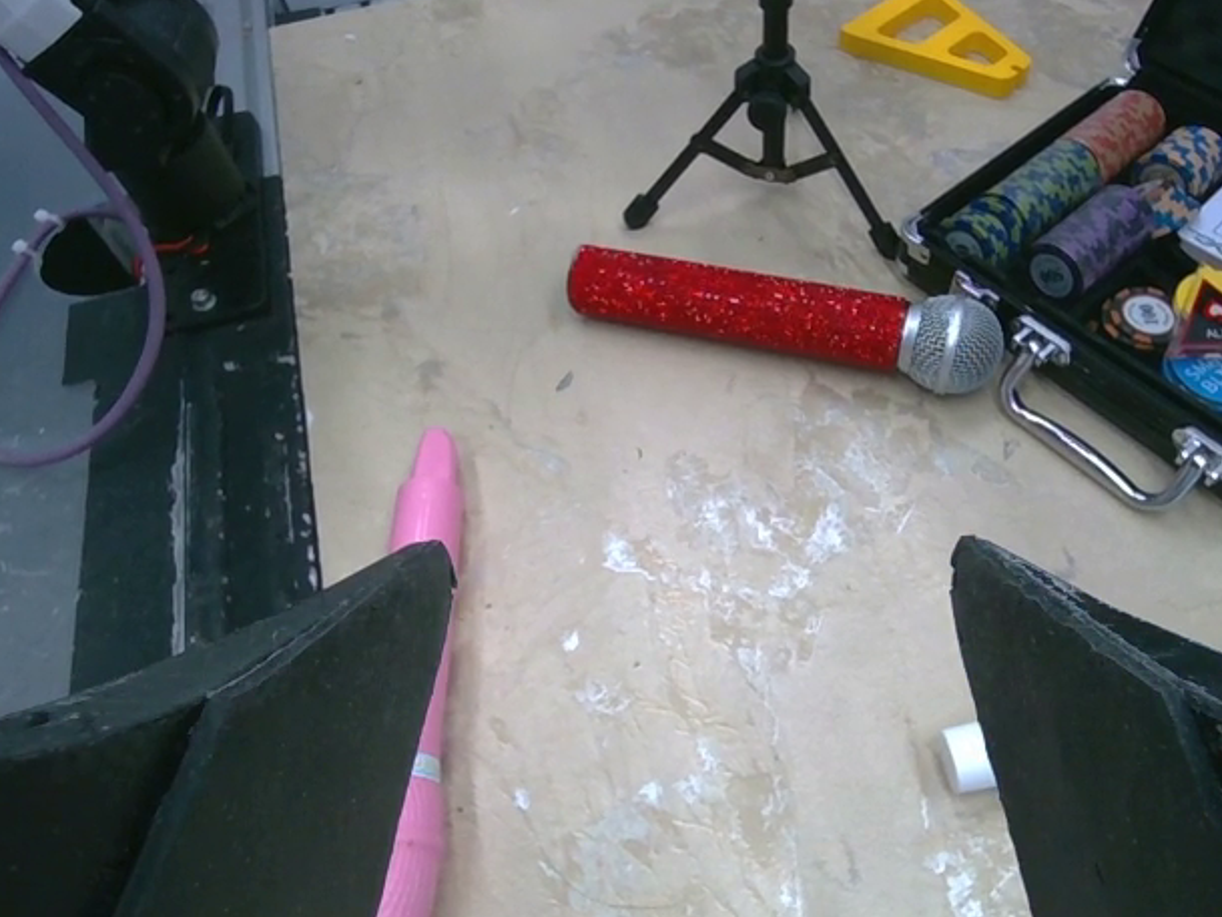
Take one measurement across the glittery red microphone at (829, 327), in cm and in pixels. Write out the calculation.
True span ≈ 23.1 cm
Opposite edges: (568, 292), (1002, 351)
Span in the image = sqrt((1002 - 568)^2 + (351 - 292)^2) = 438 px
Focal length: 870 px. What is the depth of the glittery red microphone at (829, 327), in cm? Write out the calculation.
Distance = focal length * true span / span in the image = 870 * 23.1 / 438 = 45.9 cm
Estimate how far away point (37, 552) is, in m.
0.427
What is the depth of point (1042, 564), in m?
0.408
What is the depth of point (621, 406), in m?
0.469
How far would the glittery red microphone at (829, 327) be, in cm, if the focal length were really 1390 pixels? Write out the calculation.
Distance = focal length * true span / span in the image = 1390 * 23.1 / 438 = 73.3 cm
